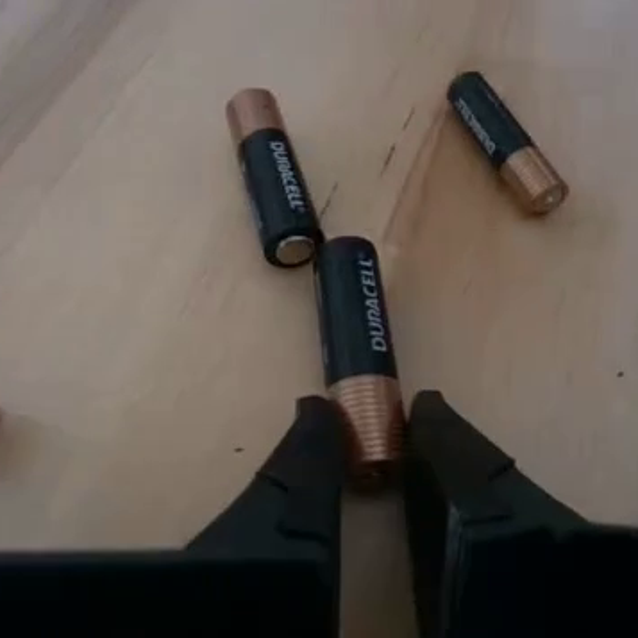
Query: Say the depth of the small battery at 508,145.
[A] 6.4 cm
[B] 3.3 cm
[C] 25.1 cm
[D] 12.7 cm
Result: [D] 12.7 cm
Query: Teleop here, how wide is the small battery at 508,145 so I can set the jaws?
Result: 1.0 cm
